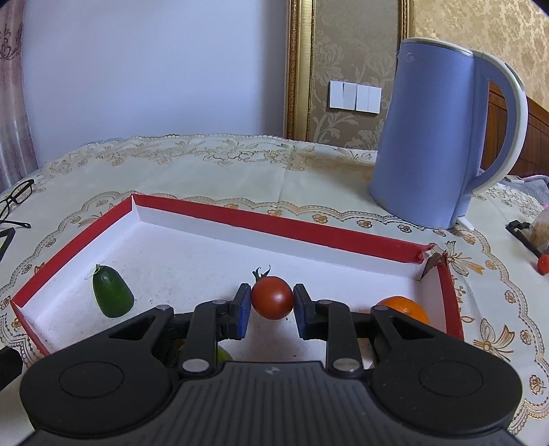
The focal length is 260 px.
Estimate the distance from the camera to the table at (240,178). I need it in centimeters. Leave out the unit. 37.3
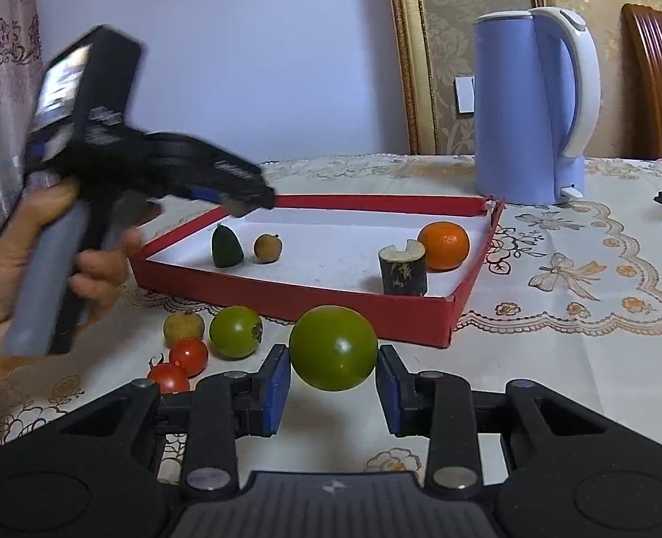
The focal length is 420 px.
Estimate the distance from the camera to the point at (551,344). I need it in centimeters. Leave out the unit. 22.8
